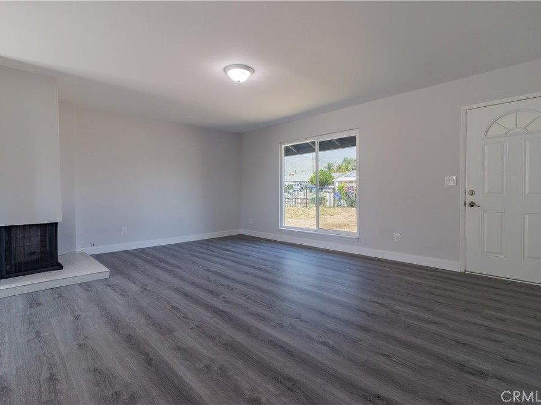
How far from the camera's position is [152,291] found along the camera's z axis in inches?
119

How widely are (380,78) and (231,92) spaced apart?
204 centimetres

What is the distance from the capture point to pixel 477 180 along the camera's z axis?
147 inches

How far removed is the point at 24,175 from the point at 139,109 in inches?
86.2

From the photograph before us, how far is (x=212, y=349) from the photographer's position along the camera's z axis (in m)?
1.93

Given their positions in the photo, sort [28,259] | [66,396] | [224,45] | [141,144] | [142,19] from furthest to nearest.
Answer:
[141,144]
[28,259]
[224,45]
[142,19]
[66,396]

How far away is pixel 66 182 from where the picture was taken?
4.45 m

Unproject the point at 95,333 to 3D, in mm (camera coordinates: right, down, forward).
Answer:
(-1372, 1026, 2116)

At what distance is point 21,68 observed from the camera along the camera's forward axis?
3148mm

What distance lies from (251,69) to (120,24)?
1.42m

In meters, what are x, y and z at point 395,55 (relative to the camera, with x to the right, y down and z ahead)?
(1.33, -1.58, 3.05)

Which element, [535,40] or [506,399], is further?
[535,40]

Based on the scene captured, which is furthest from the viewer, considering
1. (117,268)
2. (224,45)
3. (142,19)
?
(117,268)

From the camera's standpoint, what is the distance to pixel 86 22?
2.33 m

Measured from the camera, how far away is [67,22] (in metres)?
2.32

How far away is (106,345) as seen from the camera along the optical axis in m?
1.95

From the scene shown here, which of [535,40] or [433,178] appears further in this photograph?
[433,178]

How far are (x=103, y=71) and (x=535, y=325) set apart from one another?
4967 mm

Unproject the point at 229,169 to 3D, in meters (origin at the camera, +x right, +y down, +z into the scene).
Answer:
(-1.04, -0.82, 6.92)

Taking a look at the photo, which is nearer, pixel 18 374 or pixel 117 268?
pixel 18 374

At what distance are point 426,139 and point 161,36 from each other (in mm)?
3660

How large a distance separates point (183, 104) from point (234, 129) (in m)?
2.12

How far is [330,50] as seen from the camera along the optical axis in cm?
291
